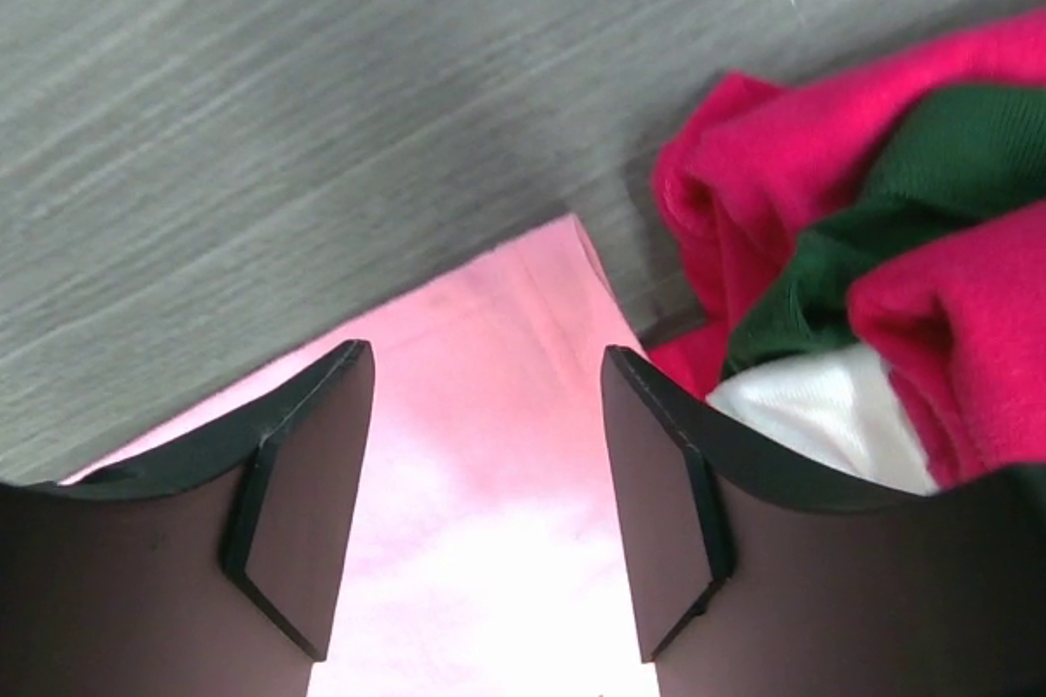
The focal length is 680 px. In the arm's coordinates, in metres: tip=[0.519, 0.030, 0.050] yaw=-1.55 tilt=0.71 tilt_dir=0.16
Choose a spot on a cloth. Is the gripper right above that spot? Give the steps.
Cloth: pixel (963, 159)
Spot straight below the gripper: (499, 328)
Offset right in the picture ≈ 0.090 m
Offset up in the picture ≈ 0.044 m
Picture right, in the arm's axes = (cos(yaw), sin(yaw)) = (cos(-1.55), sin(-1.55)) = (0.021, -1.000)
Picture up, in the arm's axes = (-sin(yaw), cos(yaw)) = (1.000, 0.021)
Move = offset right · picture right + offset up · picture up = 0.090 · (0.021, -1.000) + 0.044 · (1.000, 0.021) = (0.046, -0.089) m
New position = tip + move = (0.519, 0.030) + (0.046, -0.089) = (0.565, -0.059) m
Distance to move = √(0.046² + (-0.089)²) = 0.100 m
Lined up (within 0.02 m)? 0.100 ≥ 0.02, so no
